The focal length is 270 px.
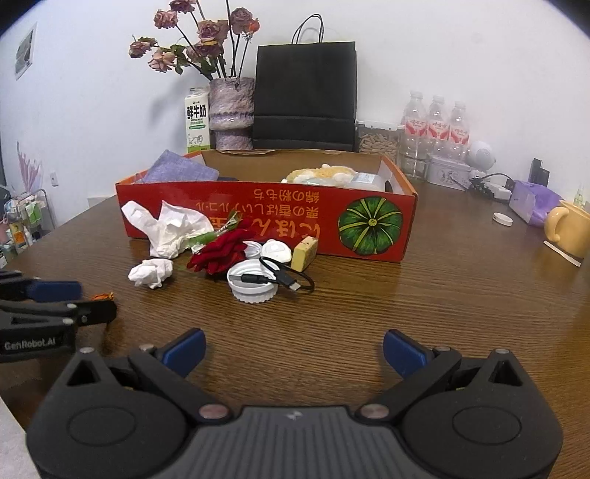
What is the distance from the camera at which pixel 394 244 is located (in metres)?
0.251

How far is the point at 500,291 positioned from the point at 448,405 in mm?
242

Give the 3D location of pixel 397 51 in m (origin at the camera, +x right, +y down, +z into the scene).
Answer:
(0.274, -0.577, 0.528)

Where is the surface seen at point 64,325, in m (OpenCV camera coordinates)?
(-0.131, 0.034, 0.112)

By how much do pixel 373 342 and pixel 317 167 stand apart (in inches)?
13.54

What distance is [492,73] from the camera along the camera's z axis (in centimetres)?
46.5

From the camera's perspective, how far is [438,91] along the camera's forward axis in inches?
21.89

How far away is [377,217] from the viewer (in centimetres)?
23.9

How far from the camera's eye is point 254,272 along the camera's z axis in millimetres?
213

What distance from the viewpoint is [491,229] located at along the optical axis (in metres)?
0.357

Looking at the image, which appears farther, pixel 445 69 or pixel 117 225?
pixel 445 69

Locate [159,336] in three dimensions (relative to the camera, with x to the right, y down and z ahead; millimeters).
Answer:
(-97, 51, 175)

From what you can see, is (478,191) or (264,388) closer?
(264,388)

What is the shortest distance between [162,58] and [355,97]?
1.623 ft

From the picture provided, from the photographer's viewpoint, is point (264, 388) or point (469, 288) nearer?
point (264, 388)

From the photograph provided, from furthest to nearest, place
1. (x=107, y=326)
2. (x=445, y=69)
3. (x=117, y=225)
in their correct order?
(x=445, y=69) → (x=117, y=225) → (x=107, y=326)

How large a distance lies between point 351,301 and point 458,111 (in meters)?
0.678

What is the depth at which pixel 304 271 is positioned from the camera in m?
0.248

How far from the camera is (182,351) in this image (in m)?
0.105

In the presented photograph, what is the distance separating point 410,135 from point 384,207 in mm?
484

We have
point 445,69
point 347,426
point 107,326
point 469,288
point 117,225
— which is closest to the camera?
point 347,426

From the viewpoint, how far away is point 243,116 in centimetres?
64.2

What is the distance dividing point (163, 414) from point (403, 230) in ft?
0.789
